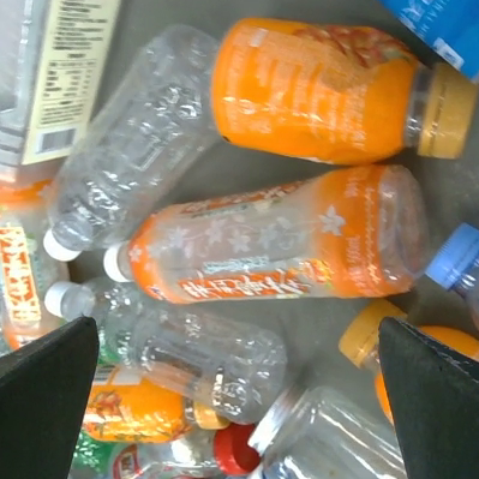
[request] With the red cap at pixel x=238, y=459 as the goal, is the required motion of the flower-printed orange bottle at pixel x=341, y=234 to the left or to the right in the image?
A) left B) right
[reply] A) left
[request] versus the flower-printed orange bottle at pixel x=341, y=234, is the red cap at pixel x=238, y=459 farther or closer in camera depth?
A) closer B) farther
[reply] B) farther
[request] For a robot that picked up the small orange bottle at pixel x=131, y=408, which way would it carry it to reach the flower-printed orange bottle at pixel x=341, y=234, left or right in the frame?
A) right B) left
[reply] A) right
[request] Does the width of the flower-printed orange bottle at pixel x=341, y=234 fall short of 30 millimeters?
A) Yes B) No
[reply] B) No
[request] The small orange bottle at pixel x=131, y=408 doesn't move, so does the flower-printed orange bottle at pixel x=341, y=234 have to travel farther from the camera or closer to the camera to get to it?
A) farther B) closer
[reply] A) farther
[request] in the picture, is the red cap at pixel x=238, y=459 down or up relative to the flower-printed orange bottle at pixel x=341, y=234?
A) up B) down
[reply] B) down
